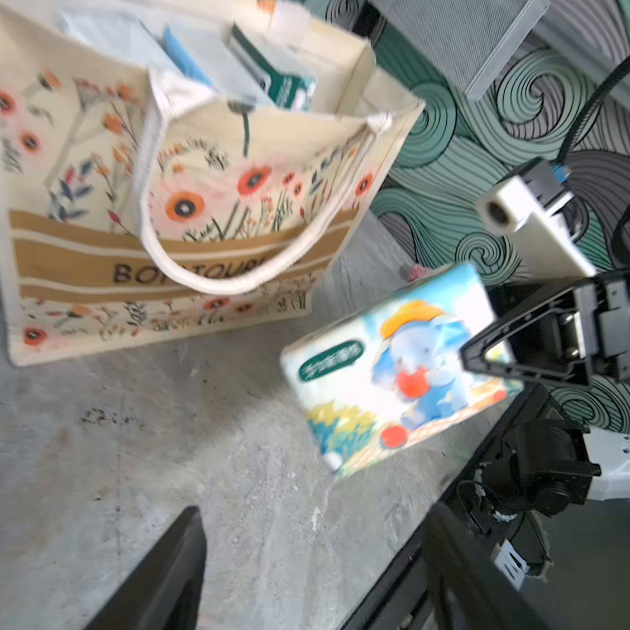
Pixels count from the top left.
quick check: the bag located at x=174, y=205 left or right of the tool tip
left

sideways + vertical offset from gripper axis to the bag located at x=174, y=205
left by 0.103 m; up by 0.023 m

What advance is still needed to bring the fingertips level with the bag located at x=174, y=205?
0.214 m

